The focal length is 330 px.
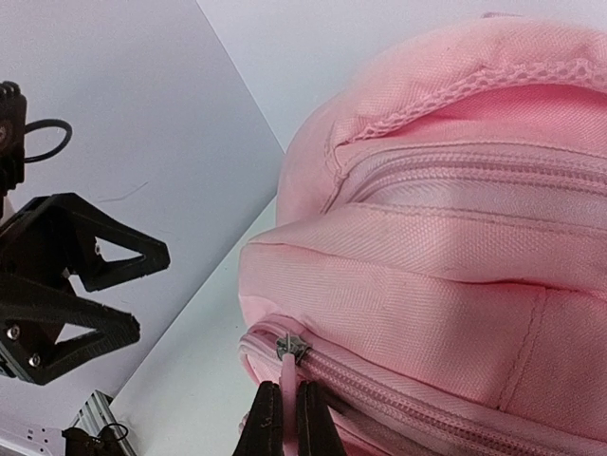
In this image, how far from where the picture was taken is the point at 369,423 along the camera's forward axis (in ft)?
0.232

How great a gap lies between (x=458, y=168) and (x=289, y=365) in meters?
0.070

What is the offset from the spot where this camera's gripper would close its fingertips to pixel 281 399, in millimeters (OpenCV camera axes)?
(-6, -5, -13)

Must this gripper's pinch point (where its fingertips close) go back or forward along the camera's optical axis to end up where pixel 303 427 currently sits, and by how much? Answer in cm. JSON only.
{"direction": "back", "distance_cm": 2.5}

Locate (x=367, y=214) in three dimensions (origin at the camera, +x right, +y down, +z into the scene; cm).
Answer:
(1.8, -0.4, 8.1)

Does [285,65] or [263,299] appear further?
[285,65]

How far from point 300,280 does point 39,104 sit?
0.592 metres

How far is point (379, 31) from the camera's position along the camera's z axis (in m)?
0.423

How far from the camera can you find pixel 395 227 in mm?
74

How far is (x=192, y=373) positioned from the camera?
56.6 cm

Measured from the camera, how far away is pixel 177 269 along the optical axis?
69.9cm

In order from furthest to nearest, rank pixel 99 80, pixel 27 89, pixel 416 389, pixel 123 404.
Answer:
pixel 123 404, pixel 99 80, pixel 27 89, pixel 416 389

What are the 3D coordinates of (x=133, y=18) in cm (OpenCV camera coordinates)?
(-32.1, -41.2, 49.5)

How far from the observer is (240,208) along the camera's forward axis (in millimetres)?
798

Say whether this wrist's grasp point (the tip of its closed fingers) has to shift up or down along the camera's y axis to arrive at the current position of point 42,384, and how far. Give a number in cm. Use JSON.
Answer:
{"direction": "down", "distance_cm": 3.1}

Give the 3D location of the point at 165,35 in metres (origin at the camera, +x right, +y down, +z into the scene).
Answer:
(-0.270, -0.397, 0.556)

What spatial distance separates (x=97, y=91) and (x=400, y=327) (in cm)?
63.6

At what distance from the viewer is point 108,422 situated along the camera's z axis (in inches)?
20.90

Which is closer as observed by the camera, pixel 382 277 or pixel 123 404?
pixel 382 277

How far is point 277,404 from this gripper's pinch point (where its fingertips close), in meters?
0.019

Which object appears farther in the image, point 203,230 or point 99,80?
point 203,230

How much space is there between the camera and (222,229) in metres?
0.769

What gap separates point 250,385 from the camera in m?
0.503

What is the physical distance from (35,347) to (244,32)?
657 mm

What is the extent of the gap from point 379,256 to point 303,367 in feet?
0.137

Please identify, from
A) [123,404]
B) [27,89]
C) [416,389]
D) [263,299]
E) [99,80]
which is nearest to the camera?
[416,389]

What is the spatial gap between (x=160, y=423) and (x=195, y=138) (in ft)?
1.934
